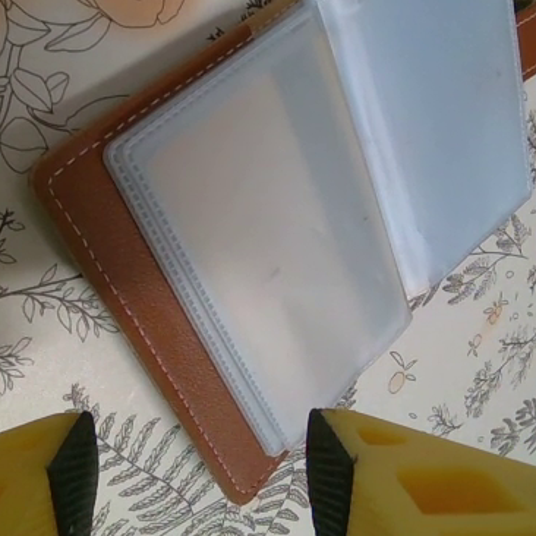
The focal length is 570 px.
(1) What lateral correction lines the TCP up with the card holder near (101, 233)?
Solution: Something like 1.9cm to the left.
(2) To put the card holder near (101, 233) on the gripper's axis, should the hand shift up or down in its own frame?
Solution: You'd move up.
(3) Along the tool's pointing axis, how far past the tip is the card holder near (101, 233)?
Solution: 2.7cm or so.
